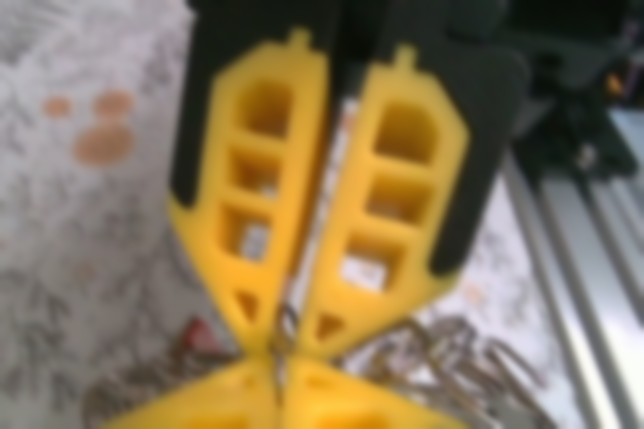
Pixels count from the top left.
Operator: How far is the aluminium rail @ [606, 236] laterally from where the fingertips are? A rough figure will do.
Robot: Right: 19 centimetres
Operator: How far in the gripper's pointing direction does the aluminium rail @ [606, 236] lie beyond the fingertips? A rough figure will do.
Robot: 17 centimetres
